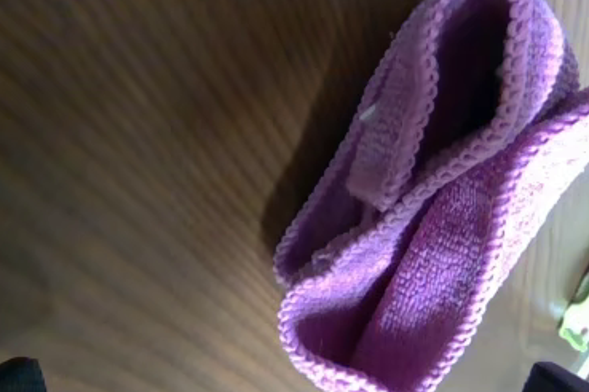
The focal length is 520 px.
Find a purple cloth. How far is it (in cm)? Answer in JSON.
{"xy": [476, 133], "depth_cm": 10.0}
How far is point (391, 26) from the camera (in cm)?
14.5
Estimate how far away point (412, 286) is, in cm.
13.1
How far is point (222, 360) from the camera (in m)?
0.161
